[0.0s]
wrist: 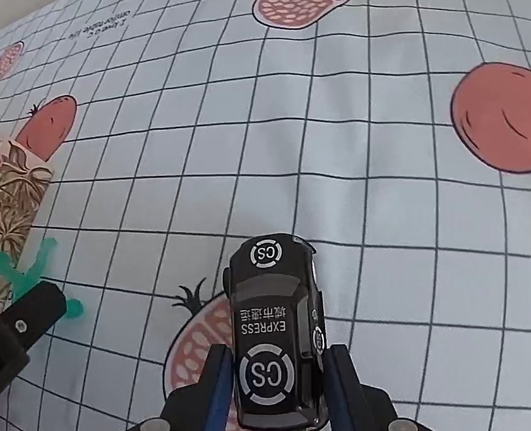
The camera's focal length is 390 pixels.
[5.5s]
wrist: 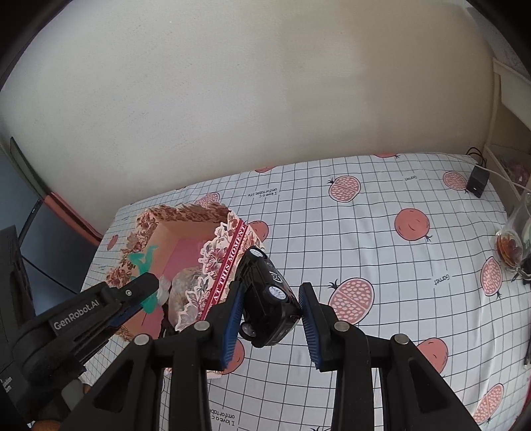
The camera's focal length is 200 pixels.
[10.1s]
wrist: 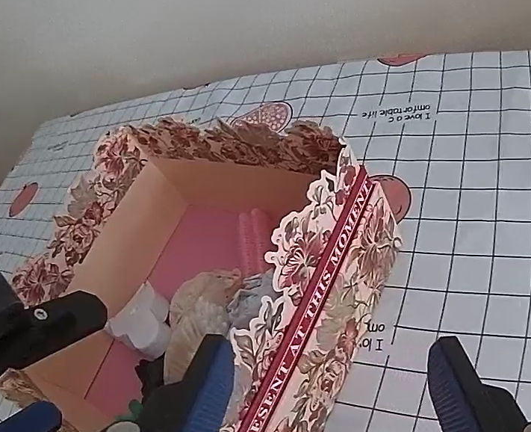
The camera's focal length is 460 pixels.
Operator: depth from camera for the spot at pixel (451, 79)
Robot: About 403 mm
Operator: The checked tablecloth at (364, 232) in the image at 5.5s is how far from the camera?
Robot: About 305 mm
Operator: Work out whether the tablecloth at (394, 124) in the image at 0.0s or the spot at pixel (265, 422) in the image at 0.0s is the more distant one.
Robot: The tablecloth at (394, 124) in the image at 0.0s
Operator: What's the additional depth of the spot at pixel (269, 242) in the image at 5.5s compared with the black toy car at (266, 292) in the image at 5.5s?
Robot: About 254 mm
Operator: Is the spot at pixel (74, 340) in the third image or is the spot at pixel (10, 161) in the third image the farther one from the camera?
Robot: The spot at pixel (10, 161) in the third image
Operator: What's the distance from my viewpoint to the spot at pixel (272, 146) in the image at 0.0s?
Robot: About 177 mm
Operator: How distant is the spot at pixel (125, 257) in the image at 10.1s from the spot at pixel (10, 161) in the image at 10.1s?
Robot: About 1128 mm
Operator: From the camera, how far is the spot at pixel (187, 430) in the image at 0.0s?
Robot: About 73 mm
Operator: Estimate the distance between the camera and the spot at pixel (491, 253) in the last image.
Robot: About 290 mm
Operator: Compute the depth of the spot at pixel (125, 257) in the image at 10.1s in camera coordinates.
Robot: About 408 mm
